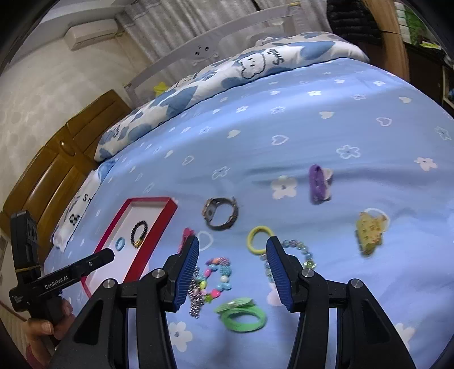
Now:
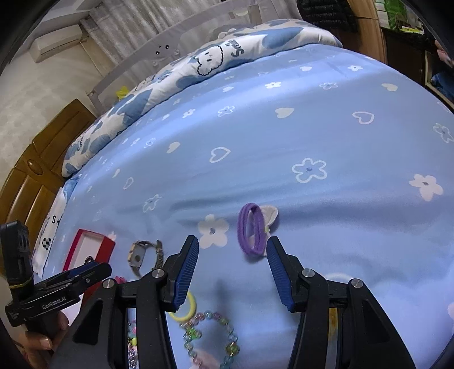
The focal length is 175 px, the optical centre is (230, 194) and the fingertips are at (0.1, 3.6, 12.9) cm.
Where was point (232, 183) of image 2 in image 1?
[295, 157]
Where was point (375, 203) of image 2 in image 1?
[393, 171]
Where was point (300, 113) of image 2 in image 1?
[339, 116]
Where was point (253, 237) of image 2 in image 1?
[318, 187]
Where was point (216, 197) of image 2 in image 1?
[285, 165]
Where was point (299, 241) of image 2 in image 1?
[347, 192]
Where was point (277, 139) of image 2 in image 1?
[324, 132]
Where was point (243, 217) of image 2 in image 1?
[310, 174]
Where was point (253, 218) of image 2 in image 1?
[316, 175]
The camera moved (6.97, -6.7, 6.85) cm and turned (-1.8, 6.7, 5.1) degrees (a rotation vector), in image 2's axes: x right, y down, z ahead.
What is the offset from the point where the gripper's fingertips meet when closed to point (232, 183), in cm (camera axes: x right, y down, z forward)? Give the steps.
Same point in image 1: (295, 157)
Lens distortion: too large to triangulate
Depth by eye ≈ 22.7 cm
Right of the camera = (x - centre x) × depth / focal length = (232 - 230) × 22.7 / 175 = 0.3 cm
Down from the camera = (y - centre y) × depth / focal length = (183 - 194) × 22.7 / 175 = -1.4 cm
Offset = (right, down, depth) - fingertips = (0.3, -1.4, 22.7) - (0.1, 3.6, 12.9) = (0.2, -5.0, 9.8) cm
Between the fingers? no
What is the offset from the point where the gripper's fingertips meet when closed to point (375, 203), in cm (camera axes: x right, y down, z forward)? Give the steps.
Same point in image 1: (393, 171)
Lens distortion: too large to triangulate
Depth by eye ≈ 12.3 cm
Right of the camera ≈ 13.8 cm
Down from the camera ≈ 0.9 cm
Offset = (right, down, depth) - fingertips = (13.8, 0.9, 12.3) - (0.1, 3.6, 12.9) = (13.7, -2.7, -0.6) cm
Between the fingers? no
